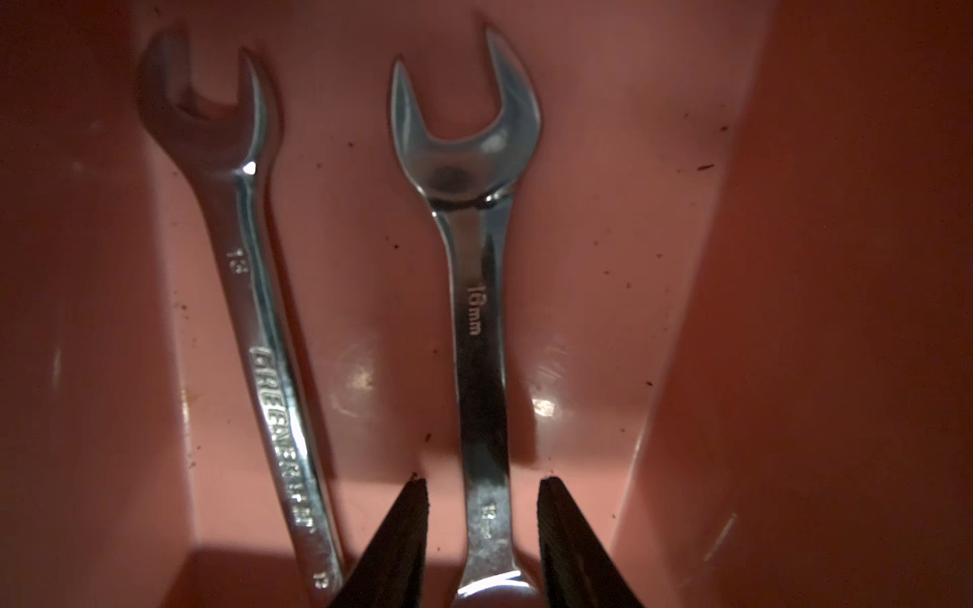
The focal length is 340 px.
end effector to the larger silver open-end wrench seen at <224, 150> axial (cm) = 1.5
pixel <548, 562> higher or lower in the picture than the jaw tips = lower
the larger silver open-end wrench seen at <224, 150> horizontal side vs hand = left
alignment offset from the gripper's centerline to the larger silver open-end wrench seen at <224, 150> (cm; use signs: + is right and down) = -5.5, -8.2
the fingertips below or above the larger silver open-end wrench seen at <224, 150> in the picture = below
